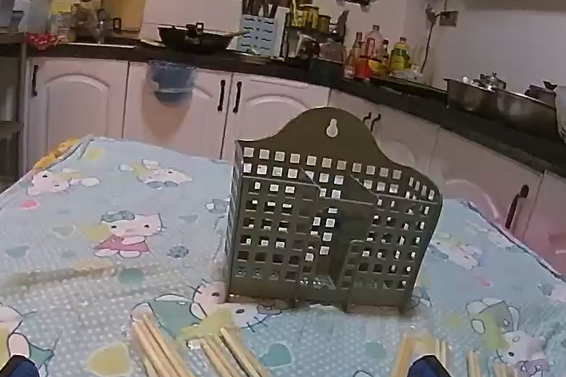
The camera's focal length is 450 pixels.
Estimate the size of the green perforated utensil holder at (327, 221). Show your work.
True span ≈ 17.6 cm
Edge pixels: (325, 303), (345, 112)
Span in the image = √((345 − 325)² + (303 − 112)²) = 192 px
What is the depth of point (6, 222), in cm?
44.7
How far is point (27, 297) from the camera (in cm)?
32.8
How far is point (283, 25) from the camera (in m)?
2.119
